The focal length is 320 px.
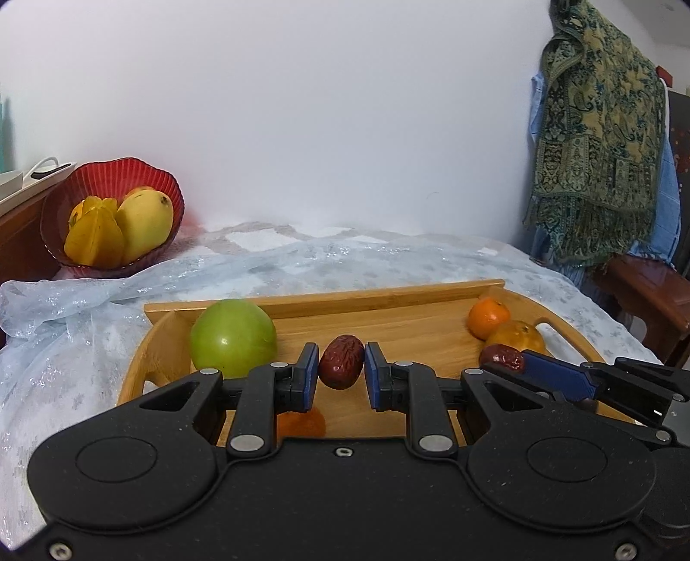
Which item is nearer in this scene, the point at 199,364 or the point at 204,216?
the point at 199,364

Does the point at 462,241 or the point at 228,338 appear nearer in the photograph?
the point at 228,338

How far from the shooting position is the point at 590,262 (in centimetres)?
57.7

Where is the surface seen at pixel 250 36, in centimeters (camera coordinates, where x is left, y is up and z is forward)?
(15.0, 38.0, 40.3)

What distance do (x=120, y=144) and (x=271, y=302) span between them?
1.439 feet

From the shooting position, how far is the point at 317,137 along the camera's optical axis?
0.518 metres

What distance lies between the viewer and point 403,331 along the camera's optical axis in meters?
0.282

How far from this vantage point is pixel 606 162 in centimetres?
54.4

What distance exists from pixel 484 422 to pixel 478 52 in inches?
26.32

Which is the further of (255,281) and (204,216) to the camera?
(204,216)

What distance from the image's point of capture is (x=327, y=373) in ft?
0.451

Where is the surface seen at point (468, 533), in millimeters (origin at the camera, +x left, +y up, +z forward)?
(-20, -41, 35)

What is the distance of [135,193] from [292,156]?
0.904 feet

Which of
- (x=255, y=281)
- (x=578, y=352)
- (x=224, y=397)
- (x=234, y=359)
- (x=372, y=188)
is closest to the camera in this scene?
(x=224, y=397)

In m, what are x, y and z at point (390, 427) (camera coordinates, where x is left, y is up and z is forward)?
(-0.031, -0.102, 0.192)

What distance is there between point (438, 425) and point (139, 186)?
1.620 ft

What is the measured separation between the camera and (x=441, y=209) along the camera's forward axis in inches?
25.27

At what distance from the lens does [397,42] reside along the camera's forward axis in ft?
1.494

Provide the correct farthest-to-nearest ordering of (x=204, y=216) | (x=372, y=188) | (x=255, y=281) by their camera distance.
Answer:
(x=372, y=188), (x=204, y=216), (x=255, y=281)

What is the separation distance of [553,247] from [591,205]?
0.608 feet

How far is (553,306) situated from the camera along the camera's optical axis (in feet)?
1.252

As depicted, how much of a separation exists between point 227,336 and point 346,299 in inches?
5.25

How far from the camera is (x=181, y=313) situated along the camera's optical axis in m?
0.243
